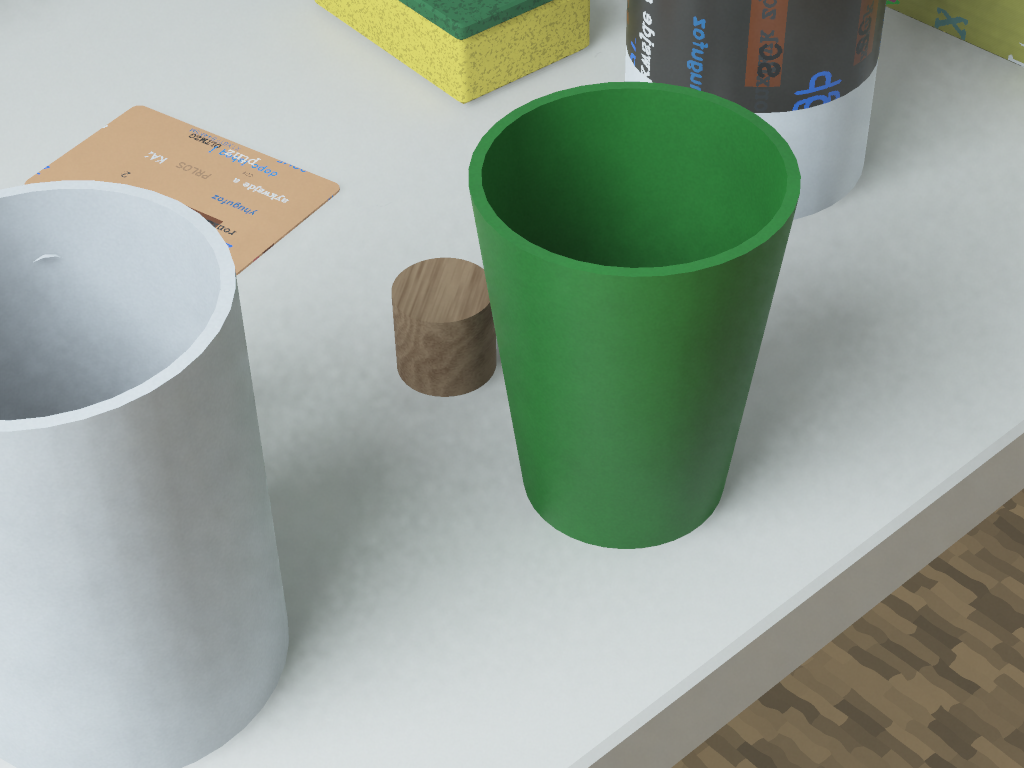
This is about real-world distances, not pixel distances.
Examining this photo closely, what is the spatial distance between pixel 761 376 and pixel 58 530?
219 millimetres

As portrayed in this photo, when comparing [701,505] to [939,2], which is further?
[939,2]

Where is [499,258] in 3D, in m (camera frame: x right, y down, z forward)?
(-0.003, -0.028, 0.404)

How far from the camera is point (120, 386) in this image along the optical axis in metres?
0.429

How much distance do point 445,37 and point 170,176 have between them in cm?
9.9

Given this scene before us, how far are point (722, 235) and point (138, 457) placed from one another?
16.5cm

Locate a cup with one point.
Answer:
(624, 340)

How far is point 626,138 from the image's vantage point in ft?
1.464

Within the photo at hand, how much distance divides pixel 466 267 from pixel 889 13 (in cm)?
22.6

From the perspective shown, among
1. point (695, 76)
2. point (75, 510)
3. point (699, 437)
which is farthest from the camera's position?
point (695, 76)

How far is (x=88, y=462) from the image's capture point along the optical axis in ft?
1.131

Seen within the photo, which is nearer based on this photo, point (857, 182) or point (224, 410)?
point (224, 410)

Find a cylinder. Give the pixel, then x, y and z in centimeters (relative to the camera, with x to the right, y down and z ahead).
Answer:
[443,327], at (-1.8, -1.5, 48.4)

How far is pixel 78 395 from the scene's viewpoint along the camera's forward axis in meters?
0.430

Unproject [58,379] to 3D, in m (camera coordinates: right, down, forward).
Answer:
(-0.105, -0.001, 0.425)

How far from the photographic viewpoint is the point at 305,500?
473 mm

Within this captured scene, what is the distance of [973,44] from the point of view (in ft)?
2.057

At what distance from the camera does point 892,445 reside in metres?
0.484

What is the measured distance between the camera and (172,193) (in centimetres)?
57.1
